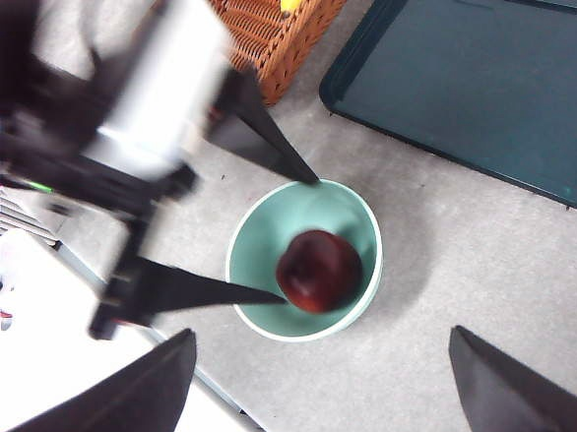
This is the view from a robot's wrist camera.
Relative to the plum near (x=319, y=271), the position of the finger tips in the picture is lower.
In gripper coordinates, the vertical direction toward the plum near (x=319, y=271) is down.
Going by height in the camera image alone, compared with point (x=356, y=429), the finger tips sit higher.
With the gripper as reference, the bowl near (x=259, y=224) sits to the left.
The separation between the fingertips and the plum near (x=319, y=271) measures 0.175 m.
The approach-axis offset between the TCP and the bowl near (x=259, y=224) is 0.225 m.
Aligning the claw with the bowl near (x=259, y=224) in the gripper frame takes 0.051 m to the left and 0.047 m down.
